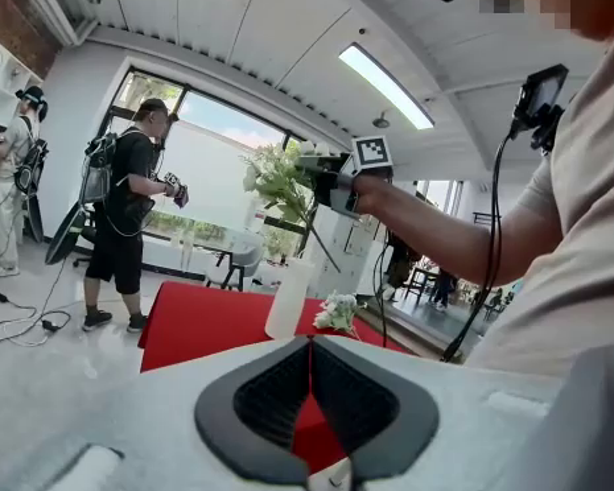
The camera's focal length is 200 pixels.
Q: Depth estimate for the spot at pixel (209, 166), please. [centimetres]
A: 266.1 centimetres.
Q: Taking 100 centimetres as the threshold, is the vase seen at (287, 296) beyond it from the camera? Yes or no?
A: no
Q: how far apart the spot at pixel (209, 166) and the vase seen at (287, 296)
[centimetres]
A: It comes to 283.9 centimetres.
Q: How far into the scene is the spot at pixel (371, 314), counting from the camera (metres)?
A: Its depth is about 3.115 metres.
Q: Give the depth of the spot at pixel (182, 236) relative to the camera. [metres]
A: Somewhere near 2.541 metres.
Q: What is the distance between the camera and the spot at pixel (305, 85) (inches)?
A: 85.4 inches or so.
